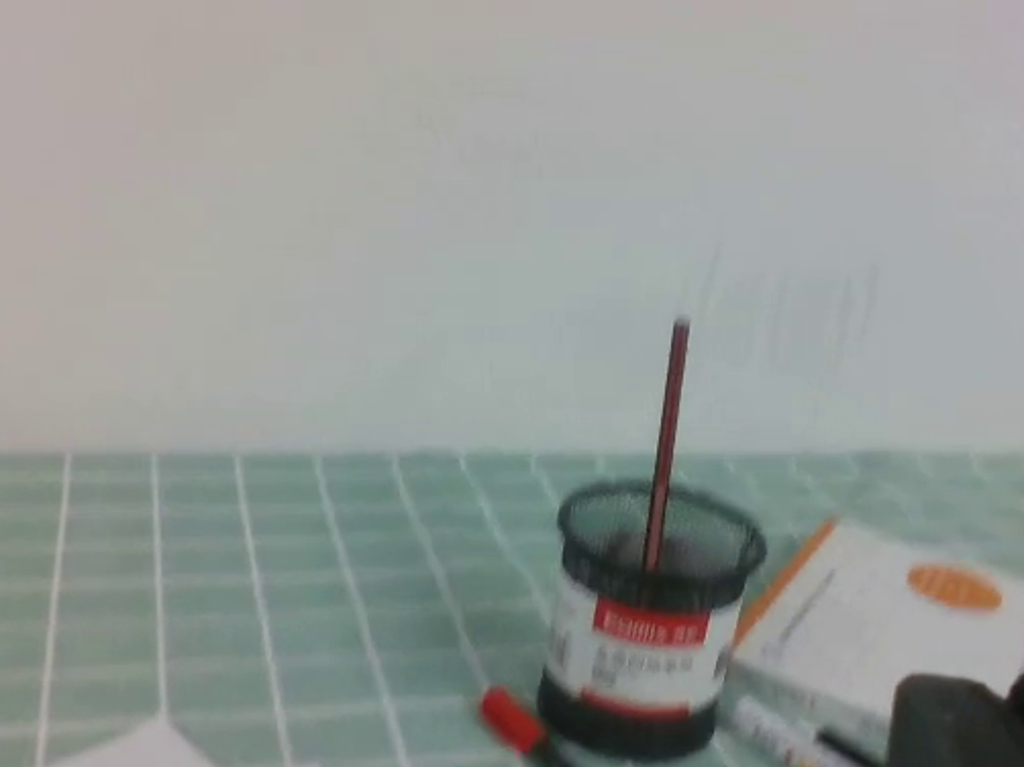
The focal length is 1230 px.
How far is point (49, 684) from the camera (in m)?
0.55
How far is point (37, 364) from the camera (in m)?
0.73
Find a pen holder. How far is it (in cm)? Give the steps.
Location: (641, 643)
Edges: (557, 606), (732, 635)
Apparent span = √((732 - 557)² + (635 - 606)²) = 177 px
Actual span ≈ 7.6 cm
Depth = focal length × actual span / apparent span = 1230 × 7.6 / 177 = 52.8 cm
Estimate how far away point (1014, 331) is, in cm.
85.9
